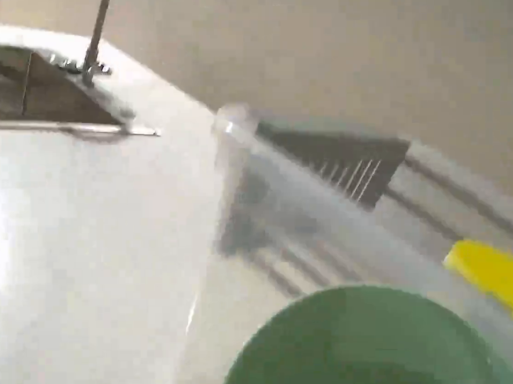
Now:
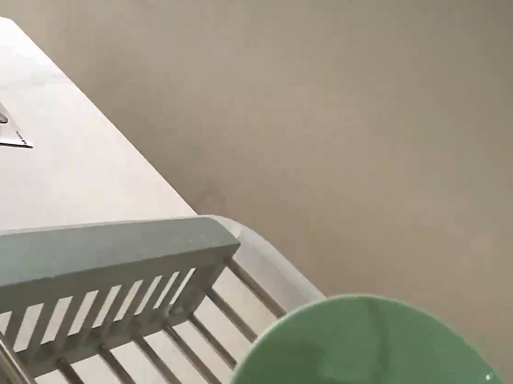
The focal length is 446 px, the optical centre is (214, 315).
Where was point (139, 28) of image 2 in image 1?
[224, 30]
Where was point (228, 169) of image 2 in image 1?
hidden
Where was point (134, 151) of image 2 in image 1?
hidden
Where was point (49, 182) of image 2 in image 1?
[184, 160]
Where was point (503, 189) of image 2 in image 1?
out of view
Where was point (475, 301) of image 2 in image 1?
out of view
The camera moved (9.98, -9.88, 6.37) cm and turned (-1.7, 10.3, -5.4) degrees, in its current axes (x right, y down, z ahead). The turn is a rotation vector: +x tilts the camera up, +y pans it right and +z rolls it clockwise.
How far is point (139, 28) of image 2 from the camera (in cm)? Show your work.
Match in image 1: (224, 30)
Lens distortion: too large to triangulate
Depth ~ 122.4 cm
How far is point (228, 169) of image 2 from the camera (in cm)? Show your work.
Match in image 1: hidden, so can't triangulate
Depth ~ 113.9 cm
